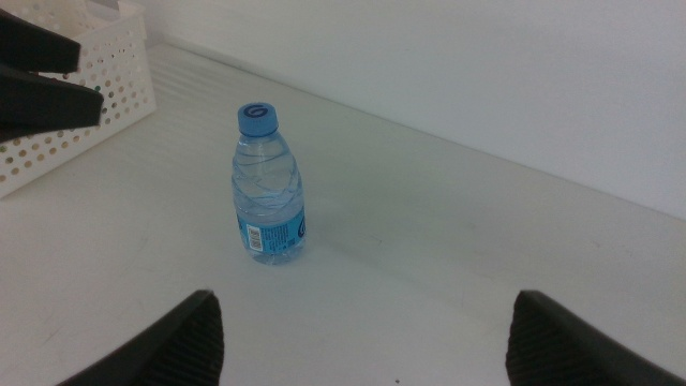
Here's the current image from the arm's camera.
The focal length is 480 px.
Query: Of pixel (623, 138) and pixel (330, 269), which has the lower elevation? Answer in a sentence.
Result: It's pixel (330, 269).
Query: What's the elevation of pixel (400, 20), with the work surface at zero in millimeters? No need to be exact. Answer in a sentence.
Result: Its height is 140mm.
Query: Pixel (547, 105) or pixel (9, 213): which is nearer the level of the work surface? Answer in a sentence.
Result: Pixel (9, 213) is lower.
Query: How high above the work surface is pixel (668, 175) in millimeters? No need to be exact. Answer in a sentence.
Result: Its height is 46mm.
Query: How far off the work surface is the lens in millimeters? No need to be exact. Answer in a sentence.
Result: It's 385mm up.
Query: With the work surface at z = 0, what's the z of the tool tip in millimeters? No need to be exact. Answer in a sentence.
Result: I'd estimate 281mm.
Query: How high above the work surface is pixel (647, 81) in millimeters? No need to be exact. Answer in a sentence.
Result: It's 142mm up.
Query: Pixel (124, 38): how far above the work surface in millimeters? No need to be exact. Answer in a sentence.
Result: Its height is 121mm.
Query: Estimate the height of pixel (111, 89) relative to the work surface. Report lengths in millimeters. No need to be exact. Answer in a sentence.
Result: It's 68mm up.
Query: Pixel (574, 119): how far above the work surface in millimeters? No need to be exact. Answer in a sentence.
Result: Its height is 79mm.
